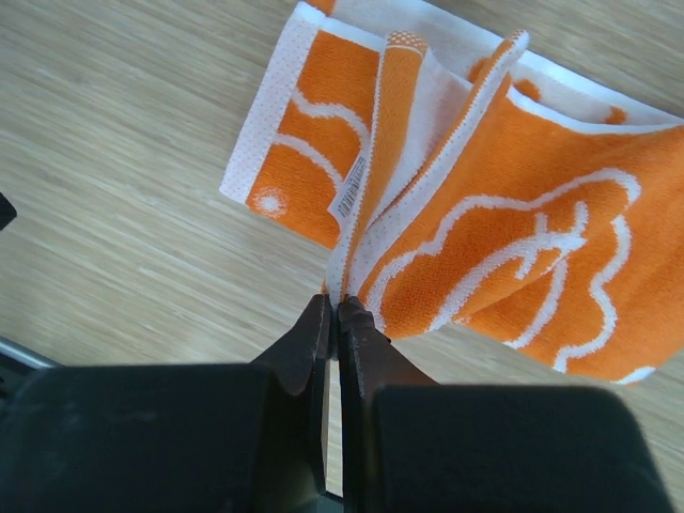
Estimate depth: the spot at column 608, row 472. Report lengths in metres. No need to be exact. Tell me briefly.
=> Maybe 0.03 meters.
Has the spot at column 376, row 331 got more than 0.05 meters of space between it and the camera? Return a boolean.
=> true
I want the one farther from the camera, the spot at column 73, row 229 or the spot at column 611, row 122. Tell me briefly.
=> Farther: the spot at column 73, row 229
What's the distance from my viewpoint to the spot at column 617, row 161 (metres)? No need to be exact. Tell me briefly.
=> Close to 0.20 meters.
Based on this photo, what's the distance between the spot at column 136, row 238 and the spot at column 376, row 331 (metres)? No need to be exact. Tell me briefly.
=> About 0.22 meters apart.
